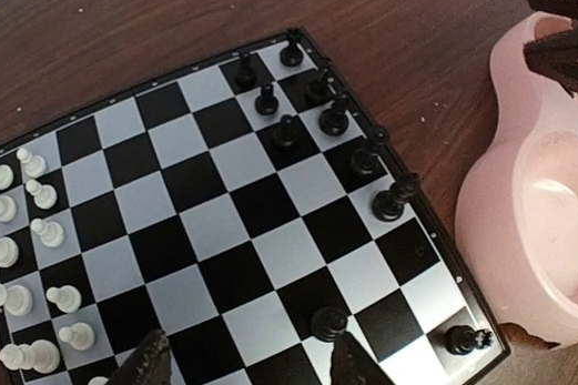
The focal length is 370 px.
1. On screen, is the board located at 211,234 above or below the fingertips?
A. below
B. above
B
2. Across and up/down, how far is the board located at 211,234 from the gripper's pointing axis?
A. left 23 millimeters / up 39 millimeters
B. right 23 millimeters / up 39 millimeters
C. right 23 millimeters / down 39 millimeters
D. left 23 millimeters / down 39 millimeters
D
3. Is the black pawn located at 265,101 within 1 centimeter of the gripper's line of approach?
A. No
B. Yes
A
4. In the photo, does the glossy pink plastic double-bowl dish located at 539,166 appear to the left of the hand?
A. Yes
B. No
B
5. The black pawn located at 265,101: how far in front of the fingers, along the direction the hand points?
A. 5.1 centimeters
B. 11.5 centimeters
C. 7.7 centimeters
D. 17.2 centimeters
D
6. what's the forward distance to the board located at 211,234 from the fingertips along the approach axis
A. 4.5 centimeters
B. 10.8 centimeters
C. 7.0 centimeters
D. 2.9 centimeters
B
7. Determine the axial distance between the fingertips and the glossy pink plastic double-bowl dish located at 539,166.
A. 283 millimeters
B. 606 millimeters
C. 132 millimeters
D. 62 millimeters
C
